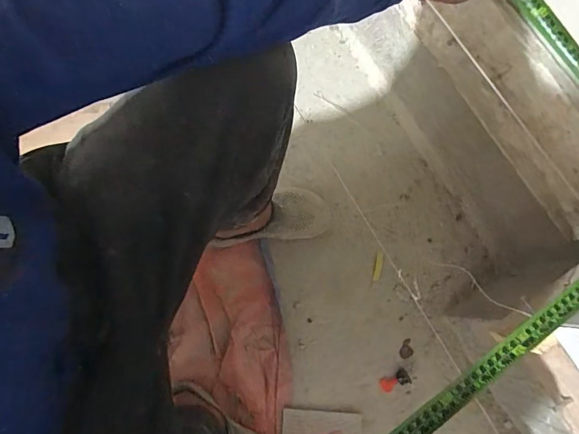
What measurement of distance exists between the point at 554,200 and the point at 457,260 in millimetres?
285

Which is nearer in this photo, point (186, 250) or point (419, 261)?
point (186, 250)

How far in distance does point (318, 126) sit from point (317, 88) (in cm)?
9.4

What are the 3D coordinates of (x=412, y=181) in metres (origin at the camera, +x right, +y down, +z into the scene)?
(0.276, -0.080, 0.868)

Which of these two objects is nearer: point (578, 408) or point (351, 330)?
point (578, 408)

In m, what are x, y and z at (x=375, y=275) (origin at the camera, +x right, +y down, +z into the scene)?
(0.183, 0.125, 0.827)

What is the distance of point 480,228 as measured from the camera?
817mm

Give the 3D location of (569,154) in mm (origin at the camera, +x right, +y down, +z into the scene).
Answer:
(365, -82, 506)

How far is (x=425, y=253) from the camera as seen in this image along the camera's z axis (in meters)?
0.821

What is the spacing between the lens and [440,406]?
364 mm

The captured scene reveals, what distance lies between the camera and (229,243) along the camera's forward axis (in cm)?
78.7

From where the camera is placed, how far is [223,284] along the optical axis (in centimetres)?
78.3

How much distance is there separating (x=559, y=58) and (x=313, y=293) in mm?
561

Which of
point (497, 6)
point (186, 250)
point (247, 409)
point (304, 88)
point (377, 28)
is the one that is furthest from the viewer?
point (304, 88)

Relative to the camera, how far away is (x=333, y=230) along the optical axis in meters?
0.846

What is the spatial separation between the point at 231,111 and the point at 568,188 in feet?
1.557

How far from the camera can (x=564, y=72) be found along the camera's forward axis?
470 mm

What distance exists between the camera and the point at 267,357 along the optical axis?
75.2 cm

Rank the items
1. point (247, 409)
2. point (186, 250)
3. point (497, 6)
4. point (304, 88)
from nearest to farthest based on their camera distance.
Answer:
1. point (186, 250)
2. point (497, 6)
3. point (247, 409)
4. point (304, 88)

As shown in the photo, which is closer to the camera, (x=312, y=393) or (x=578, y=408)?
(x=578, y=408)

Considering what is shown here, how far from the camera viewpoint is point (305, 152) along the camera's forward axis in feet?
2.923

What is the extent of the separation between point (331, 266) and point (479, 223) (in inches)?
12.73

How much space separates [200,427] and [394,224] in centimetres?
53.3
